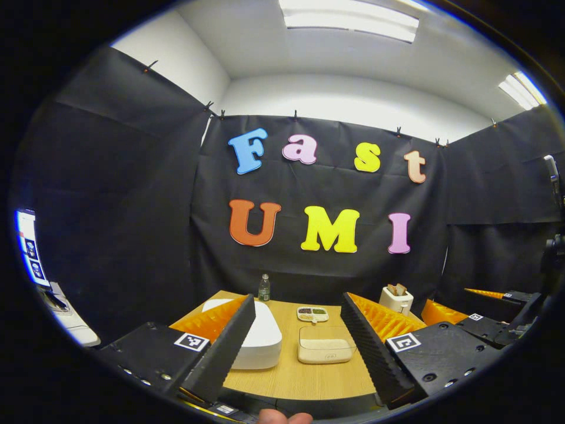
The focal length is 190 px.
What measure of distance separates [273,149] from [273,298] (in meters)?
1.046

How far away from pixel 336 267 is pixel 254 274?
48.8cm

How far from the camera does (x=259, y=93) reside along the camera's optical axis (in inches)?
64.18

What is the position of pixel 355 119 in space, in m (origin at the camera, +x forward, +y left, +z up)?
(1.139, -0.510, 0.769)

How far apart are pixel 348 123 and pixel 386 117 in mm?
569

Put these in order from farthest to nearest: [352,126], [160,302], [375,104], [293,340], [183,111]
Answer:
[375,104]
[352,126]
[183,111]
[160,302]
[293,340]

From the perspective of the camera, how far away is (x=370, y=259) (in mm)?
980

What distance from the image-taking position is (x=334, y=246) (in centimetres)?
104.4

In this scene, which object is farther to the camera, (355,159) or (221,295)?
(355,159)

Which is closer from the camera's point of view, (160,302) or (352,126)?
(160,302)

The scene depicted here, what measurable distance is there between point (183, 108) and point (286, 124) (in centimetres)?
71.0

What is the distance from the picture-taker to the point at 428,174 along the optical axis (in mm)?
931

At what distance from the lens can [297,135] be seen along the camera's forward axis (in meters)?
1.135

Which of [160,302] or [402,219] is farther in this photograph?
[402,219]

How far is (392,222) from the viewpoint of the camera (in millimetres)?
982

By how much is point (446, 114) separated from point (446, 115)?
1.2cm

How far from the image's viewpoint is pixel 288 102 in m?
1.591

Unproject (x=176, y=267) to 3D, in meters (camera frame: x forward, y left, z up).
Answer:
(0.920, 0.620, -0.351)

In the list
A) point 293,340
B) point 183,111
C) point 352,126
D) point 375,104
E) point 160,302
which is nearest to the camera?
point 293,340

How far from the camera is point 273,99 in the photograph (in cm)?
160.8

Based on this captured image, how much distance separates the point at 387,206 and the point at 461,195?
55.8 centimetres

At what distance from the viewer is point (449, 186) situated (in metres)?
0.845

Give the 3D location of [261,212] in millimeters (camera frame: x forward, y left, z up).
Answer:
(1102, 124, -6)
